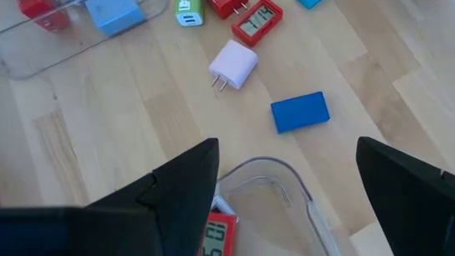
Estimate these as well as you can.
how wide would u say the blue block at column 301, row 112 is
Measure in centimetres.
Answer: 3.4 cm.
For the log: distance between the red charger at column 38, row 1 and the blue block at column 301, row 112? Measure in centimetres.
Answer: 34.3 cm.
Estimate the actual length of the blue block at column 301, row 112. Measure in centimetres.
Answer: 6.2 cm.
